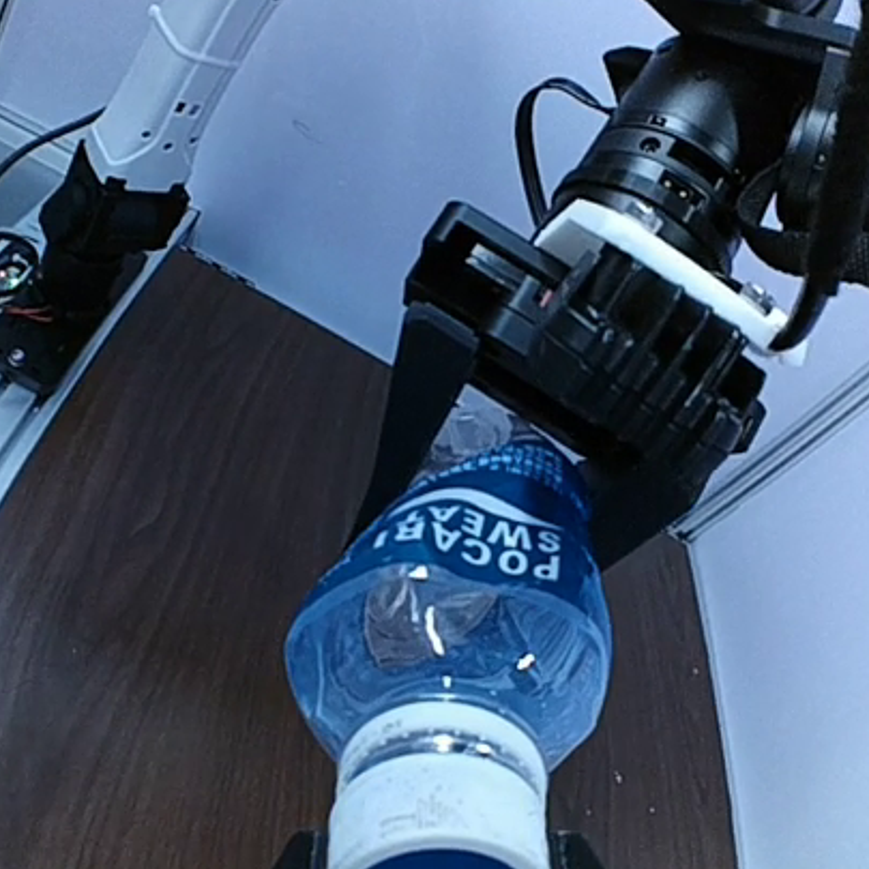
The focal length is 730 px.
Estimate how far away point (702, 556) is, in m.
0.90
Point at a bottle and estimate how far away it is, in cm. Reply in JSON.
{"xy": [451, 649], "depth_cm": 11.6}
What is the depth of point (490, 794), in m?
0.08
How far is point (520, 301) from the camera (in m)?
0.17
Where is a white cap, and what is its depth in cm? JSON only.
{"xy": [438, 863], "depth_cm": 7.8}
